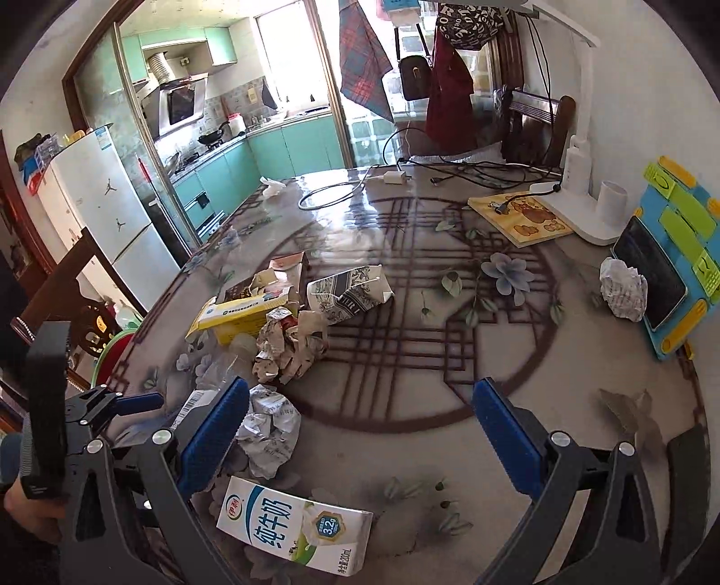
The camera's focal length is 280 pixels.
Prompt: i need the depth for the point at (293, 448)
(Unit: inches)
Response: approximately 8.5 in

Prompt: what is distance of the point at (355, 358) to the camera
(Unit: inches)
Response: approximately 10.9 in

Prompt: Please report the distance between the lens and the point at (323, 344). (Unit: inches)
Response: approximately 10.2 in

Prompt: How far away from the viewer does the point at (503, 280) sit, in inches?
Response: approximately 12.2 in

